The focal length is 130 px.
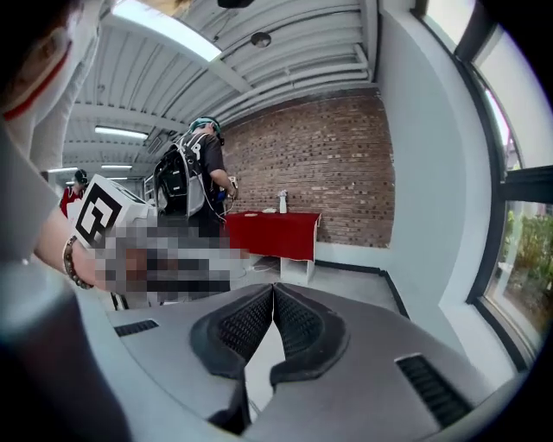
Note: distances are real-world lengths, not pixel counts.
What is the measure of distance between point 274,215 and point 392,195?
4.887 ft

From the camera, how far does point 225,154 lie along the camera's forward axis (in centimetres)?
233.5

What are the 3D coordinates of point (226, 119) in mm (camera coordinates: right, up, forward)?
(-880, 1822, 2011)

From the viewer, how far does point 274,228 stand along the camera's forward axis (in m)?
1.347

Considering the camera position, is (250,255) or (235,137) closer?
(250,255)

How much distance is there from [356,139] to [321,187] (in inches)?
30.93

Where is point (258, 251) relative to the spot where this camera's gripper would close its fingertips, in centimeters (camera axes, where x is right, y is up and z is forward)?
(-17.3, -33.5, 136.6)

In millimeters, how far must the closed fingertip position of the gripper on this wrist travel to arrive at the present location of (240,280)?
1480

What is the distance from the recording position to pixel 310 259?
3.988 feet

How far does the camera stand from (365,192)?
55.80 inches

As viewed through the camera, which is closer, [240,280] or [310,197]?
[240,280]

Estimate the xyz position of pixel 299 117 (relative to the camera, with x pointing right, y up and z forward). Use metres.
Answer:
(0.366, 1.470, 1.631)

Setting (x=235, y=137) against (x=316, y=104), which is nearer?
(x=316, y=104)

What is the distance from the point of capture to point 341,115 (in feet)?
4.510

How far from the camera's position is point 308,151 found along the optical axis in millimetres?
1658

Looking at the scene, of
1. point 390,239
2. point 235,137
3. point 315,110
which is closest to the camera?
point 390,239

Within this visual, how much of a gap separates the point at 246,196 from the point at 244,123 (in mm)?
1355

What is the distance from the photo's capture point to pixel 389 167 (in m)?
1.231

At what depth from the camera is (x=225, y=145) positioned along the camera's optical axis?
2300 mm

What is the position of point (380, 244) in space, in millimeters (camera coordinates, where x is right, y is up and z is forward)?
(1353, -342, 1388)

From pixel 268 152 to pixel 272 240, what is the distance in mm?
1387

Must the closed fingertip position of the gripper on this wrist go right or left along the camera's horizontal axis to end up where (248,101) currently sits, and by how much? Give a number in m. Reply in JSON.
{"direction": "left", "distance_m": 0.396}

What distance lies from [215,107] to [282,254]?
293.2cm

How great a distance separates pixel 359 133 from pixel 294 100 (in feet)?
3.649

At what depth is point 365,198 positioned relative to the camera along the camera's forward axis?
1423 mm

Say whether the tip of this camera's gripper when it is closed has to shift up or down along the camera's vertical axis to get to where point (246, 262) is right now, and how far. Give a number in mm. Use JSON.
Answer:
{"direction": "down", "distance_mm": 527}

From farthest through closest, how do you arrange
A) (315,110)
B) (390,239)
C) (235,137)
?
(235,137) > (315,110) > (390,239)
